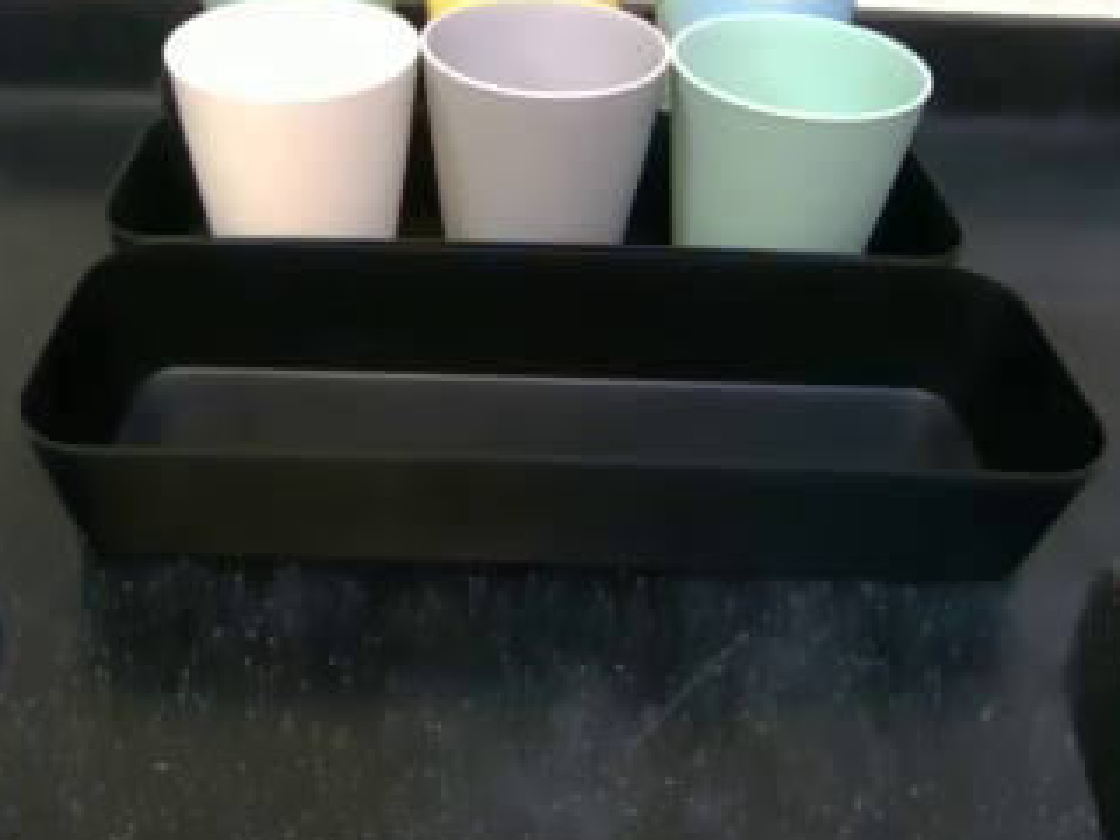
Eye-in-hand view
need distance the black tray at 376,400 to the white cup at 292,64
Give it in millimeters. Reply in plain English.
The distance from the black tray at 376,400 to the white cup at 292,64 is 110 millimeters.
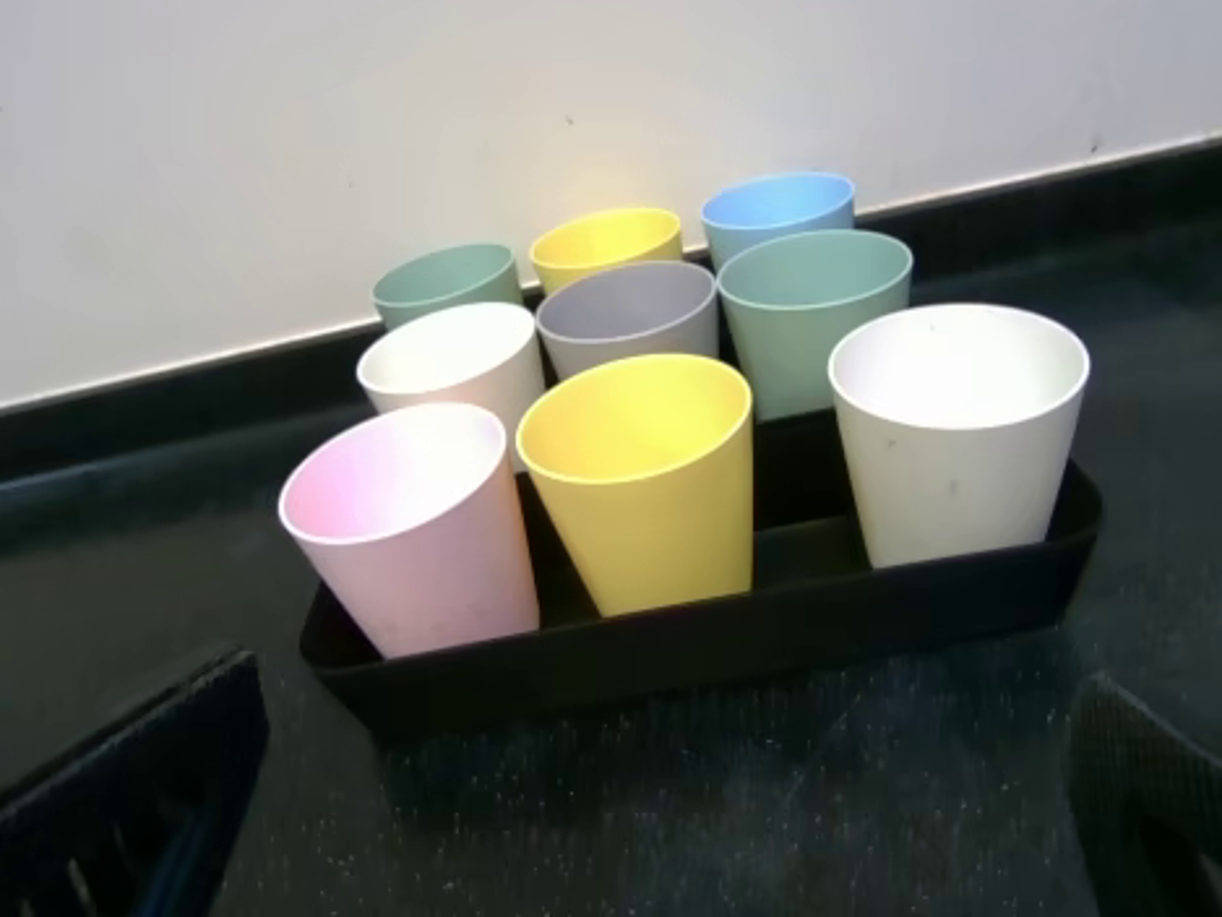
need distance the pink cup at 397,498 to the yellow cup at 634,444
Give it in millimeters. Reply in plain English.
The distance from the pink cup at 397,498 to the yellow cup at 634,444 is 88 millimeters.
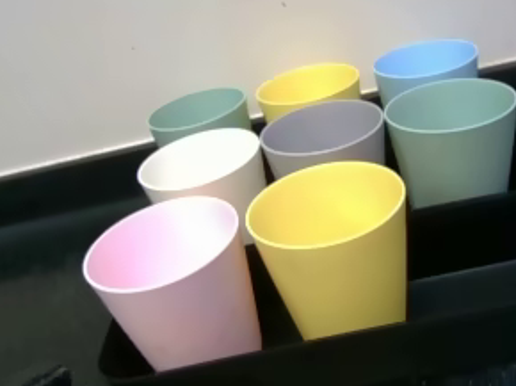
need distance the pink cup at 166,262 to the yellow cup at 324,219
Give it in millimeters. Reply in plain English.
The distance from the pink cup at 166,262 to the yellow cup at 324,219 is 87 millimeters.
